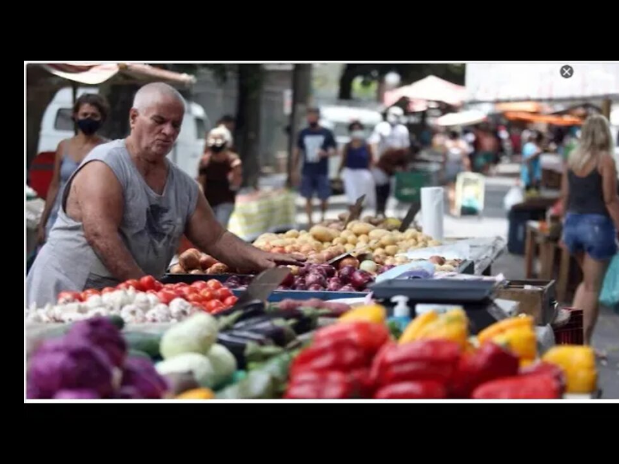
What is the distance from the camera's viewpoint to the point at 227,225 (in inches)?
519

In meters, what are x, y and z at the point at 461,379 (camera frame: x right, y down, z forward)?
(0.47, 0.46, 3.32)

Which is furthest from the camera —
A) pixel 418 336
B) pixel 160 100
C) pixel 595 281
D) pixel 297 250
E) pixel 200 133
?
pixel 200 133

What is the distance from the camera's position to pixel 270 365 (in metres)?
3.51

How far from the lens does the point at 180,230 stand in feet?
19.4

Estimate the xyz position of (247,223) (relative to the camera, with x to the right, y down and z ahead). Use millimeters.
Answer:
(-750, -98, 13192)

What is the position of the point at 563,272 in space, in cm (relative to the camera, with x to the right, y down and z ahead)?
(276, 44, 1169)

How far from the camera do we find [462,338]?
344cm

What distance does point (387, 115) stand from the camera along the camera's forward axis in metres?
24.7

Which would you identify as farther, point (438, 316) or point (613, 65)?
point (613, 65)

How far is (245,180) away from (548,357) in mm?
18751

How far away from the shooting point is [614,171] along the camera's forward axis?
9397 millimetres

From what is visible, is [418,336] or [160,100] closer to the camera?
[418,336]

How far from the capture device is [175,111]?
5375 mm

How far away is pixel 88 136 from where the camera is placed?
8.89 m

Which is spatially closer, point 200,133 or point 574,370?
point 574,370

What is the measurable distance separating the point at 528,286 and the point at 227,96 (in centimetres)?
1764

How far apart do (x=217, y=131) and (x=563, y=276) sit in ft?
15.1

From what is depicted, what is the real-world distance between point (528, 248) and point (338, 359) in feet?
33.4

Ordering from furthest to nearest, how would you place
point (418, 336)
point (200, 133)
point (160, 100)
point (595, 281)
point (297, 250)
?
1. point (200, 133)
2. point (595, 281)
3. point (297, 250)
4. point (160, 100)
5. point (418, 336)

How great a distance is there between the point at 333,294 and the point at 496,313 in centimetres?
154

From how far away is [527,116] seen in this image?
22.5m

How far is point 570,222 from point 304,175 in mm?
8991
